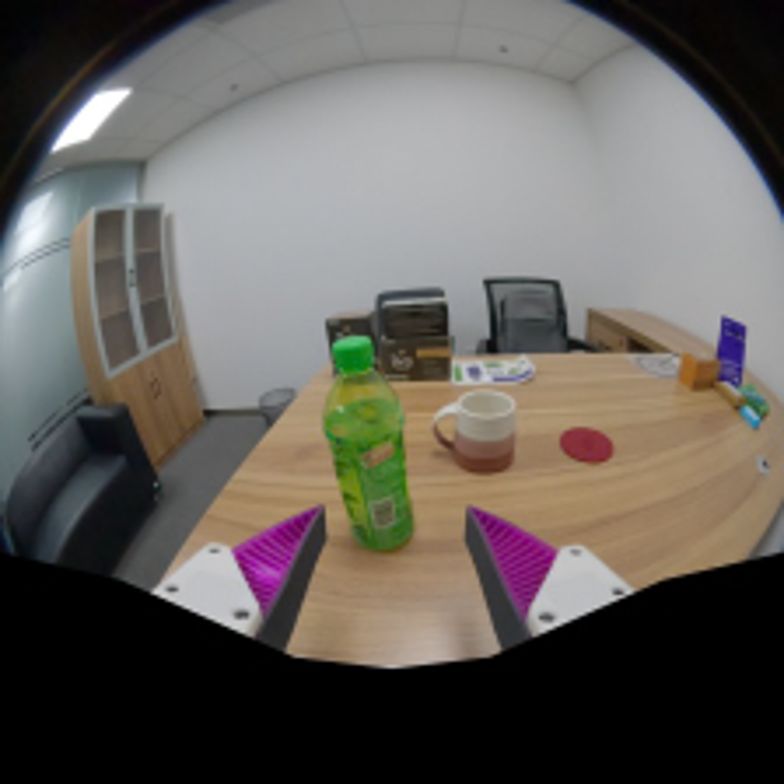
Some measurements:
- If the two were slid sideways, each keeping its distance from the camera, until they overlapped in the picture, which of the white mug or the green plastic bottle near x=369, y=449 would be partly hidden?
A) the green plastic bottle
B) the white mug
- B
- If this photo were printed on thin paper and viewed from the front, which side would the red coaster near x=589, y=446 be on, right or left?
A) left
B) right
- B
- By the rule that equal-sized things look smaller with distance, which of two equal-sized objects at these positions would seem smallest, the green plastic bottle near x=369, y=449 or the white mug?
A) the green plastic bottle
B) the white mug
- B
